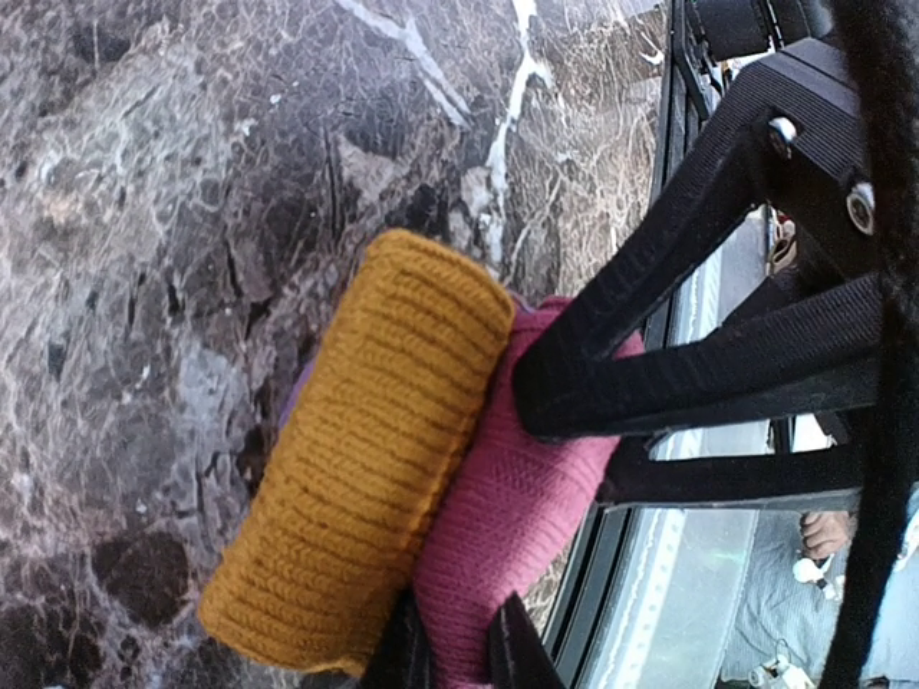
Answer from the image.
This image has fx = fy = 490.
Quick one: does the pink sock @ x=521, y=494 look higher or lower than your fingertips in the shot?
higher
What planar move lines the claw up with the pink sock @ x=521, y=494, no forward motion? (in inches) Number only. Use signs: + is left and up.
[-0.4, 1.1]
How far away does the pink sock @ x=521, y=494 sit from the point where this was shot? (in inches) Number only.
3.2
